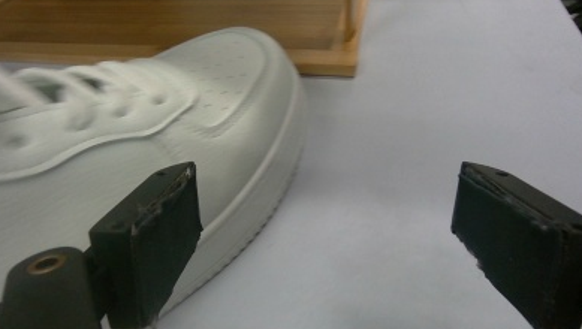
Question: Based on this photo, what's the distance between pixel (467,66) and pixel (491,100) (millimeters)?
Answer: approximately 40 millimeters

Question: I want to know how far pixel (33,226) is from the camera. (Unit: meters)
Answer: approximately 0.097 meters

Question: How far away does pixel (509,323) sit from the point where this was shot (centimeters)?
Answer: approximately 13.1 centimeters

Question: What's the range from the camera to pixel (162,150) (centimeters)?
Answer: approximately 12.3 centimeters

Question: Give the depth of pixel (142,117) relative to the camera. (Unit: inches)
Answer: approximately 4.8 inches

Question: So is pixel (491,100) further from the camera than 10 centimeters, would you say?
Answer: yes

